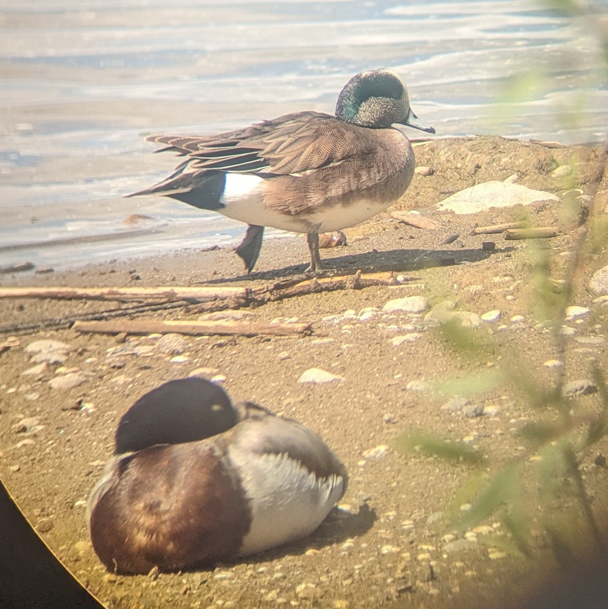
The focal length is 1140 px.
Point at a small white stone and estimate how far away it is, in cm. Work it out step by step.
Pixel: (318, 376)
Opposite edges: (300, 375), (343, 377)
Apparent span = √((343 − 300)² + (377 − 375)²) = 43 px
Actual span ≈ 5.4 cm
Distance from the camera = focal length × actual span / apparent span = 1140 × 5.4 / 43 = 143.2 cm
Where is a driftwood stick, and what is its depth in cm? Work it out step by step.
Pixel: (190, 328)
Opposite edges: (72, 326), (311, 328)
Apparent span = √((311 − 72)² + (328 − 326)²) = 239 px
Actual span ≈ 31.4 cm
Distance from the camera = focal length × actual span / apparent span = 1140 × 31.4 / 239 = 149.8 cm
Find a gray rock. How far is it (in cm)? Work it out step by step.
Pixel: (492, 197)
Opposite edges: (437, 204), (559, 197)
Apparent span = √((559 − 437)² + (204 − 197)²) = 122 px
Actual span ≈ 16.3 cm
Distance from the camera = focal length × actual span / apparent span = 1140 × 16.3 / 122 = 152.3 cm
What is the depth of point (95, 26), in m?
1.513
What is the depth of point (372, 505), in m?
1.474
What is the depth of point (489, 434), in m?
1.475
